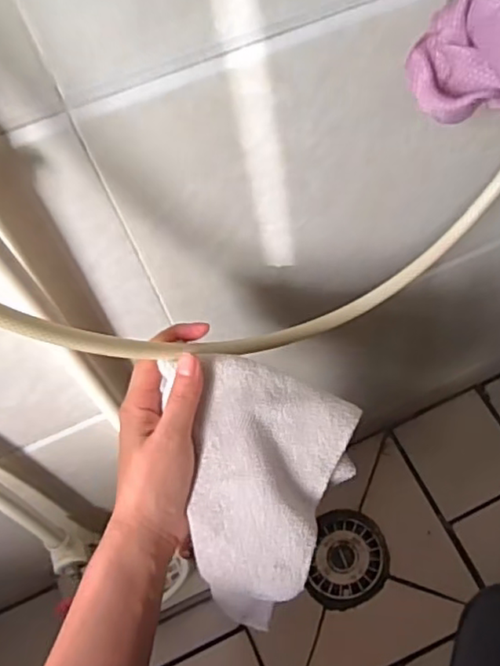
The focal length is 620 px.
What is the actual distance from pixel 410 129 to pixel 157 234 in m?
0.202

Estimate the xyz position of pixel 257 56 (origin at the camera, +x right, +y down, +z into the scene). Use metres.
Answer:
(0.006, -0.160, 0.371)

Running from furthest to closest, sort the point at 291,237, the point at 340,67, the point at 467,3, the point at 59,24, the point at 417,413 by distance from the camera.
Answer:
the point at 417,413 → the point at 291,237 → the point at 340,67 → the point at 467,3 → the point at 59,24

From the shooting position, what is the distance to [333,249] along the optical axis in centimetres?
54.2

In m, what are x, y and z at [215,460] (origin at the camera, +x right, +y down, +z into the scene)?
(-0.022, 0.083, 0.400)

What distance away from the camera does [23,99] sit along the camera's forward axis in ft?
1.119

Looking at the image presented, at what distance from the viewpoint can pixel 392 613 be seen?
830 mm

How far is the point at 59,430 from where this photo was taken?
0.604m

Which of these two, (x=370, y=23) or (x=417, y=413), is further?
(x=417, y=413)

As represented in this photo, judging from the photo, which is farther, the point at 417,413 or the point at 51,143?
the point at 417,413

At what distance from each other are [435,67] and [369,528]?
69.3cm

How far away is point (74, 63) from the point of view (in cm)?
33.6

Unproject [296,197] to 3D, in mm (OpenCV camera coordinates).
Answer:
(36, -102, 474)

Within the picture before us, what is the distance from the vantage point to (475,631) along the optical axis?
78.3cm

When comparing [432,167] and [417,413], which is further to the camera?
[417,413]

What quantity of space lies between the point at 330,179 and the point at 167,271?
0.142m

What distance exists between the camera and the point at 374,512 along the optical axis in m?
0.909

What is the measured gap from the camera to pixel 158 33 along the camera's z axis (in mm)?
340

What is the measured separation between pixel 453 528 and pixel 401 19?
0.718 metres

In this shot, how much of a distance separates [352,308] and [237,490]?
18.9cm

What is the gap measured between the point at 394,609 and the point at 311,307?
1.654 feet

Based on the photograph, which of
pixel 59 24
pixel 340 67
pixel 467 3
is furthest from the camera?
pixel 340 67

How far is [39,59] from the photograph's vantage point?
329 mm
